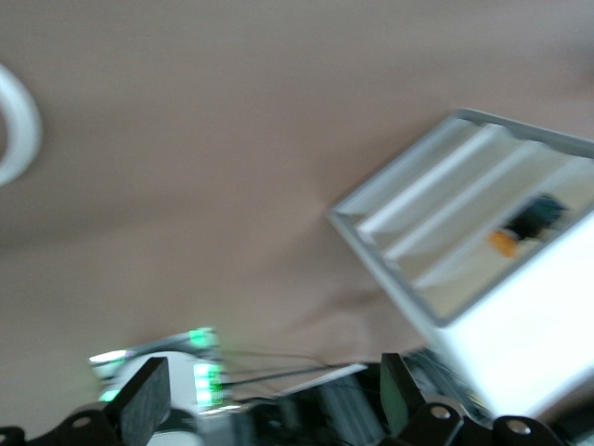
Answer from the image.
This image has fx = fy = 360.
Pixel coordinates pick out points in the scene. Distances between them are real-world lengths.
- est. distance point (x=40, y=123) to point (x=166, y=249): 0.222 metres
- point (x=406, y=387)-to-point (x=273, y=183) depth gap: 0.420 metres
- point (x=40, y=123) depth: 0.407 metres
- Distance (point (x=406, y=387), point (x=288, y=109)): 0.433 metres
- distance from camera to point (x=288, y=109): 0.492 metres
